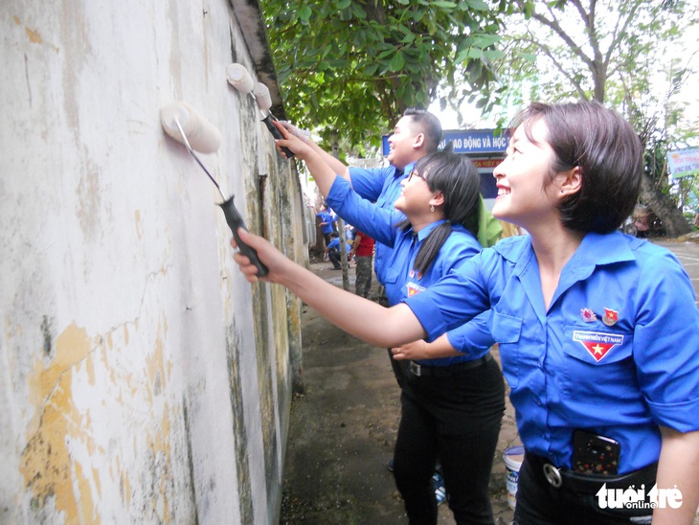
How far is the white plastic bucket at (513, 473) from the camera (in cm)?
250.4
